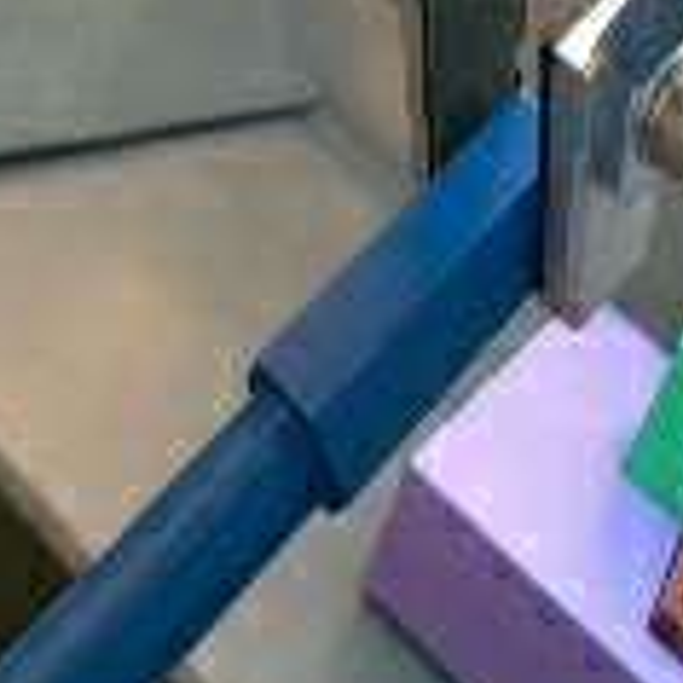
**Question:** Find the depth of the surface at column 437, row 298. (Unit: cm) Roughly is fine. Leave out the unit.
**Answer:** 12

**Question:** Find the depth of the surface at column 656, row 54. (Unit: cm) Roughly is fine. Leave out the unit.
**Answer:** 10

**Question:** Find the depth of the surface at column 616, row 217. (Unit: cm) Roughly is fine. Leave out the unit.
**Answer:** 12

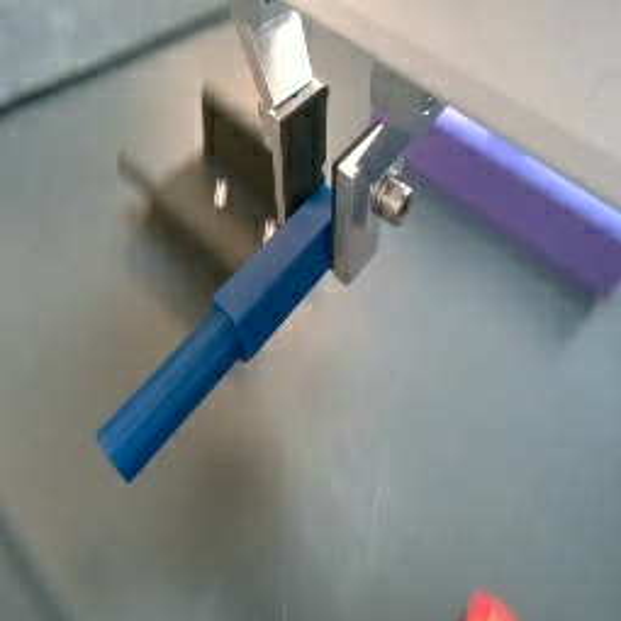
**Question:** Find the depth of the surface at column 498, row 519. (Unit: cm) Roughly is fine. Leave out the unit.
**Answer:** 22

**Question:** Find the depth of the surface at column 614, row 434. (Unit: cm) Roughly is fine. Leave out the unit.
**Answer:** 26

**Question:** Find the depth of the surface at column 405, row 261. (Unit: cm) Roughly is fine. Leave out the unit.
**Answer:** 31

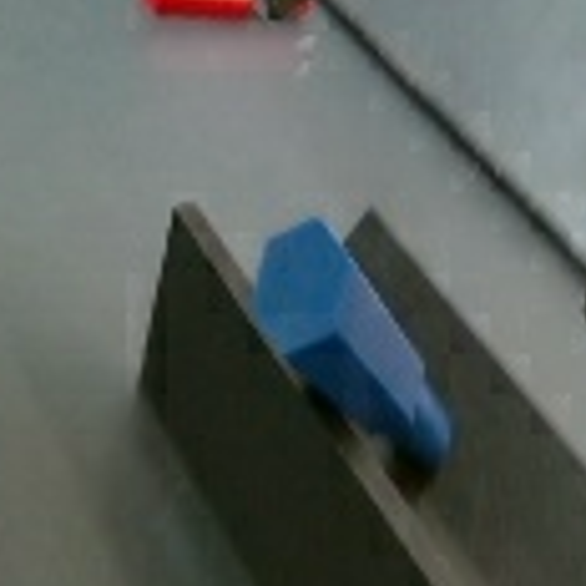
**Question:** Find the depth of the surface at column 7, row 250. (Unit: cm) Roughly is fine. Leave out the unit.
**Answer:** 26

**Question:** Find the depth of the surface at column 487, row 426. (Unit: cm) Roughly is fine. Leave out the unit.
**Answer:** 24

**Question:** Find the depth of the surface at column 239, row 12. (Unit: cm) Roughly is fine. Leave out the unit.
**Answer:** 43

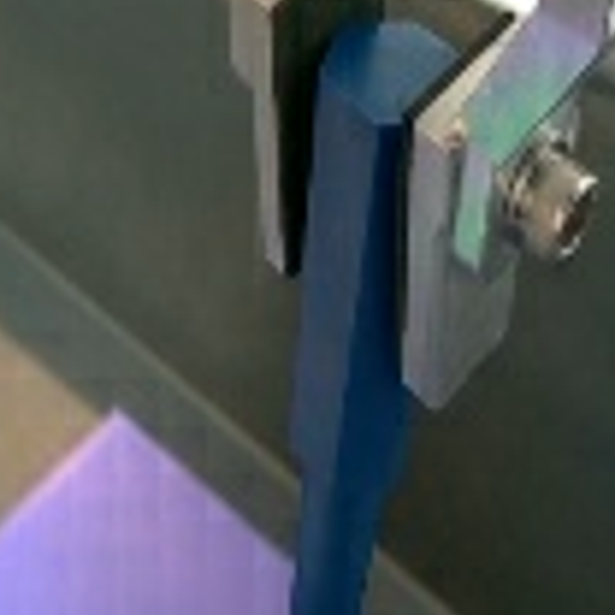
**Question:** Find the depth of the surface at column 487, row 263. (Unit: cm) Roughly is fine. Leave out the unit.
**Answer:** 12

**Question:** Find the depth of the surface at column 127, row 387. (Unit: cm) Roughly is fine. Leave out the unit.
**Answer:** 38

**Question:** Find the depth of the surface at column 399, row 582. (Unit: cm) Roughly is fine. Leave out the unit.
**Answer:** 34

